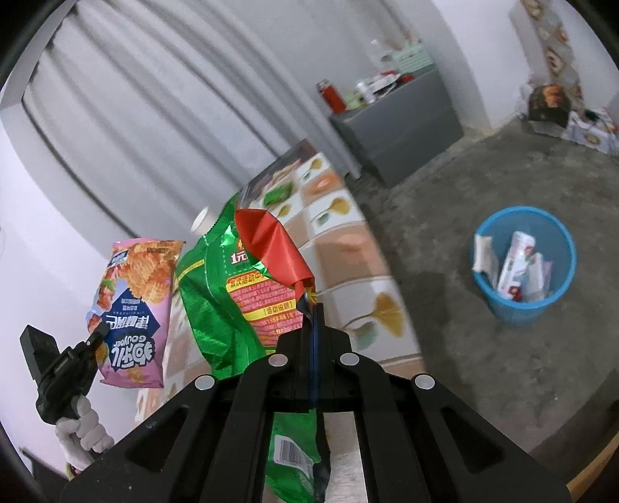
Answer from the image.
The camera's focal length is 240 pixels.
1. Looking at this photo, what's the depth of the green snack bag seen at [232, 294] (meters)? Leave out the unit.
0.121
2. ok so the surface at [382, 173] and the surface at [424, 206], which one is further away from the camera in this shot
surface at [382, 173]
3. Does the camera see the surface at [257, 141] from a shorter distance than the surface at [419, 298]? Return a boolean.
False
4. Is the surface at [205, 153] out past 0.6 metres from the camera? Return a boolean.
True
